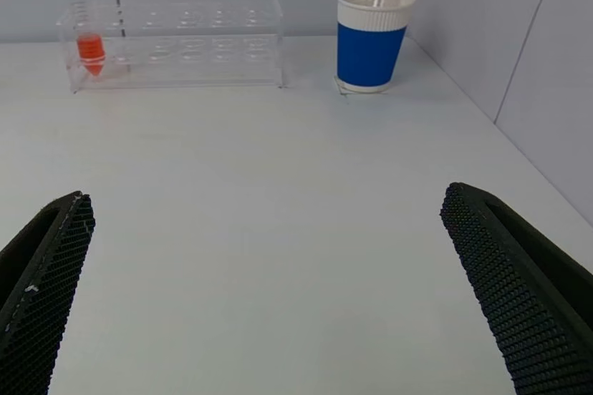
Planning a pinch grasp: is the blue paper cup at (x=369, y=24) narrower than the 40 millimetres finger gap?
Nope.
